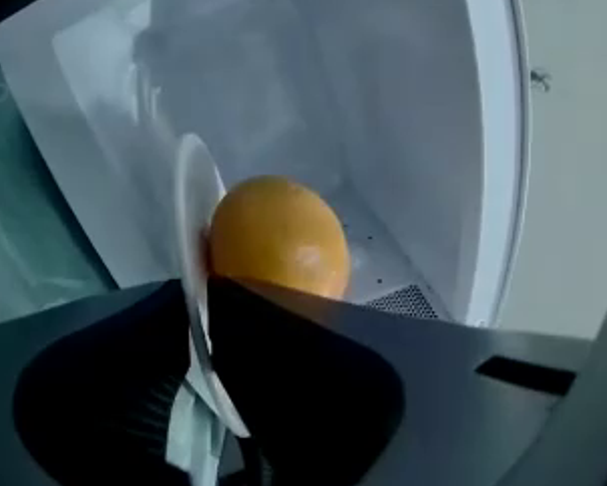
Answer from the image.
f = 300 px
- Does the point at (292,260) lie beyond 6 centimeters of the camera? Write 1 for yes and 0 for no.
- 1
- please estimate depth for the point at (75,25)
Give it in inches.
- 2.8 inches
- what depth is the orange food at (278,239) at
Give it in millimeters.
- 121 millimeters
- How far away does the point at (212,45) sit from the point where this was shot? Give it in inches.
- 11.3 inches
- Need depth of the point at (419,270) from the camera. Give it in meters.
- 0.309 meters
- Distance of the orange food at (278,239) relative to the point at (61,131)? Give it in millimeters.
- 101 millimeters
